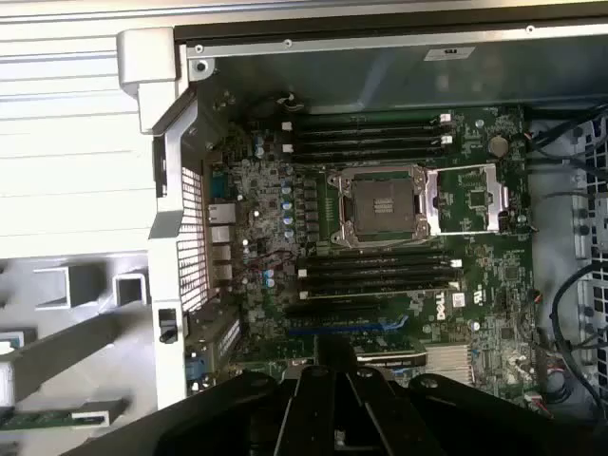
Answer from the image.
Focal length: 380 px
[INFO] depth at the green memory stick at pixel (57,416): 36 cm.
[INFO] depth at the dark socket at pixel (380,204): 36 cm.
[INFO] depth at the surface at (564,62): 26 cm.
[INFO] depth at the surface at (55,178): 38 cm.
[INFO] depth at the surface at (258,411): 10 cm.
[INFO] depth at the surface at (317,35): 21 cm.
